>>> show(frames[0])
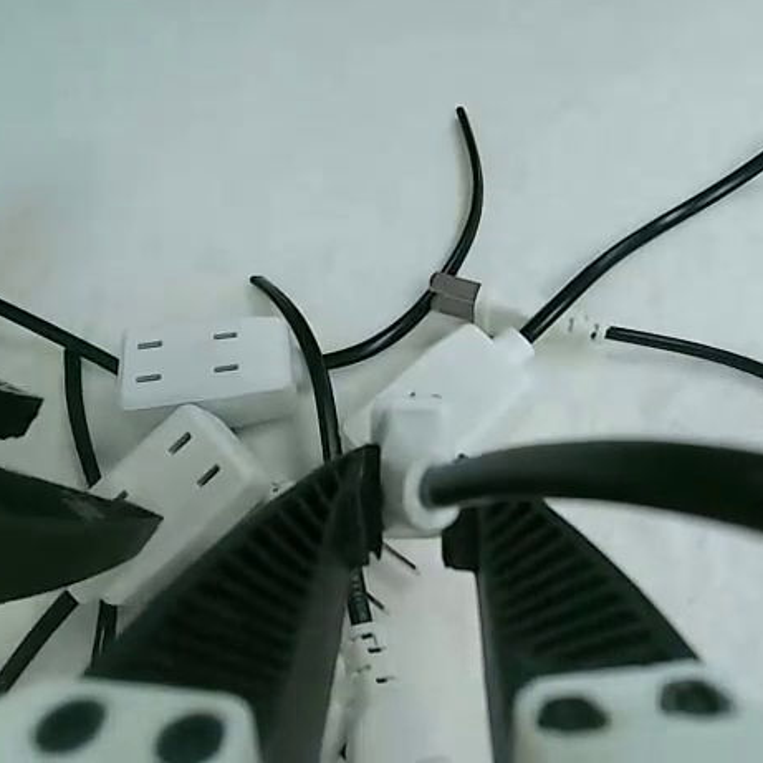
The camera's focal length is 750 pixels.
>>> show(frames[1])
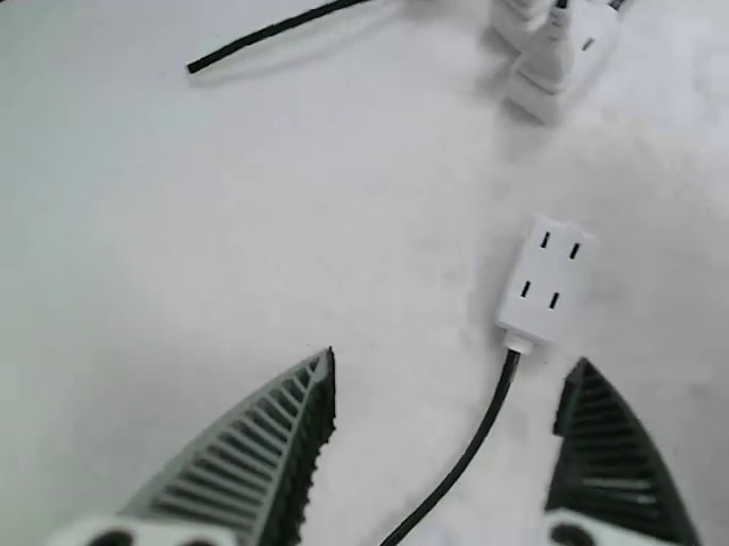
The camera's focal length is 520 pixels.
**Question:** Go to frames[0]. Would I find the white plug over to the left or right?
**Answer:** Left

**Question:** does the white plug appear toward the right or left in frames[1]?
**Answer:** Right

